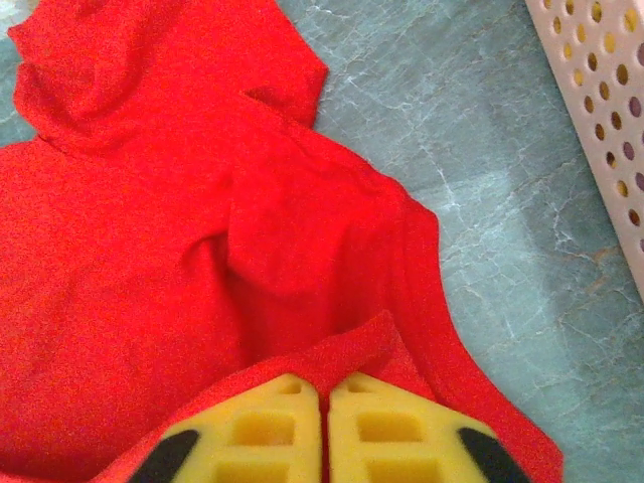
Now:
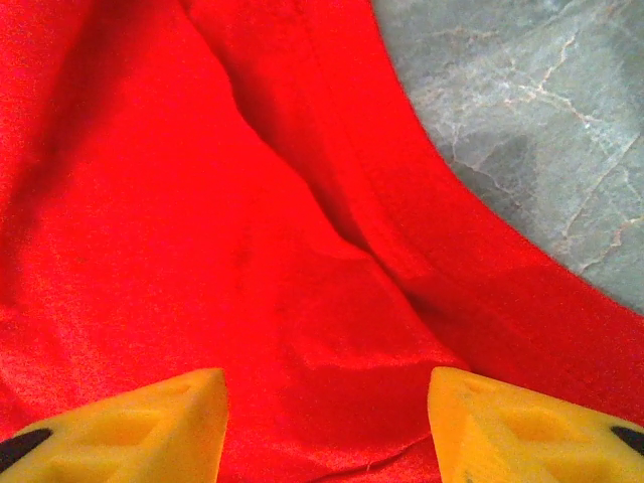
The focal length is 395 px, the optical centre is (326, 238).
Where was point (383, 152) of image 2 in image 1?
out of view
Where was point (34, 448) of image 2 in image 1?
on the gripper
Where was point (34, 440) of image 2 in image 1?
on the gripper
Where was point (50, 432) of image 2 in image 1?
on the gripper
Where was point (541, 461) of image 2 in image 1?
on the gripper
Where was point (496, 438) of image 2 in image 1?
on the gripper
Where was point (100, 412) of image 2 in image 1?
on the gripper
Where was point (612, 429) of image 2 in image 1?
on the gripper
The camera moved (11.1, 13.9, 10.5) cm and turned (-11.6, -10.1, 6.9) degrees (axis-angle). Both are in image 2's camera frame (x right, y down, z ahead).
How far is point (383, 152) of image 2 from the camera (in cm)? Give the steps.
Same point in image 1: out of view, so can't triangulate
Depth by eye: about 10.6 cm
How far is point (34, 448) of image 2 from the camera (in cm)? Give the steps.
Same point in image 1: it moves with the camera, so can't triangulate
Depth by eye: about 5.9 cm
